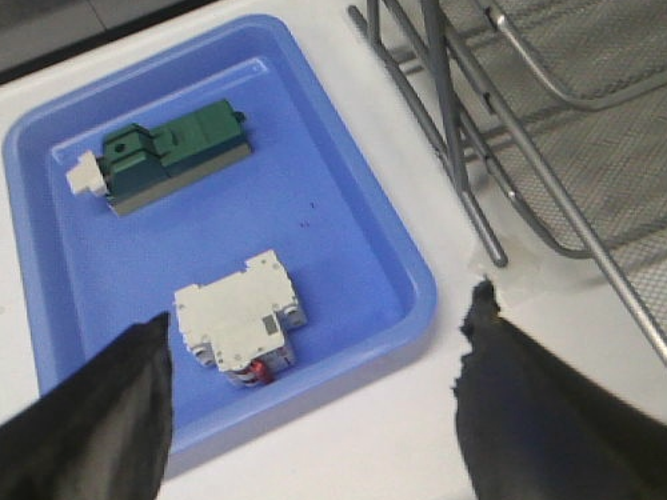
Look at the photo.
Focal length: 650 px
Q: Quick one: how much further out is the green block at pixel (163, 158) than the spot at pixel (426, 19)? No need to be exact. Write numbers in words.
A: five inches
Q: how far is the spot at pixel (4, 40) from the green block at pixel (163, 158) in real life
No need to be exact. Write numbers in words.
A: nine inches
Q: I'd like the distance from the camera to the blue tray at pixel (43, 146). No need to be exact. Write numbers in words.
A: twenty-two inches
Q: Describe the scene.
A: A shallow tray sits on a white surface, holding a dark green part and a whitish part that looks like a circuit breaker. A metal wire rack or basket stands to the right. Two dark, blurry gripper fingers show at the bottom of the view.
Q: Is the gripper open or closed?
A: Open.
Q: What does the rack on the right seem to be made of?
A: It seems to be made of metal.
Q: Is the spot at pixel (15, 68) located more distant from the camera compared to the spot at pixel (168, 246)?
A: yes
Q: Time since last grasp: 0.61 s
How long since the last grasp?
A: 0.61 s
